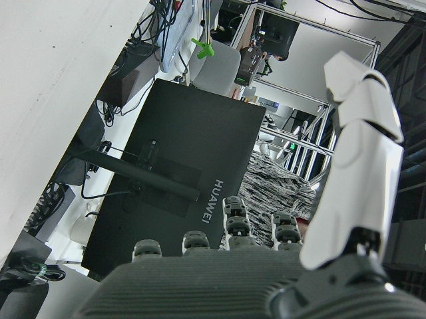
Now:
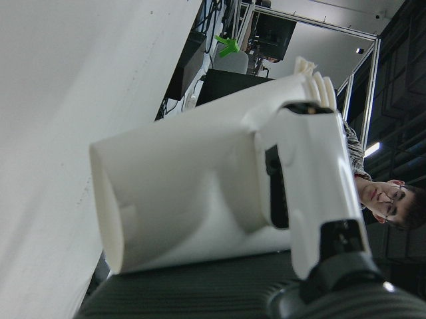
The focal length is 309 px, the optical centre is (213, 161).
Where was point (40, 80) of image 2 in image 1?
out of view
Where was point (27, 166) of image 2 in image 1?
out of view
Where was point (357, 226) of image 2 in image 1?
on the gripper
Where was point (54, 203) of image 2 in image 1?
out of view
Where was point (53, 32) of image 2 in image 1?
out of view
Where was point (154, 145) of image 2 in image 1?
out of view
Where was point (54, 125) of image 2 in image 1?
out of view
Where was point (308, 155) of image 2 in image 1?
moved
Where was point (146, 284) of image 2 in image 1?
on the gripper
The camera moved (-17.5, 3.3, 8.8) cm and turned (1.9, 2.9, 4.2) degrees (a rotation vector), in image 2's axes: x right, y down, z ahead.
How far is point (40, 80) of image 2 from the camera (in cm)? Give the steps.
In image 1: out of view, so can't triangulate
Depth ≈ 25.2 cm
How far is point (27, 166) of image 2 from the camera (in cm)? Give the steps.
In image 1: out of view, so can't triangulate
Depth ≈ 26.8 cm
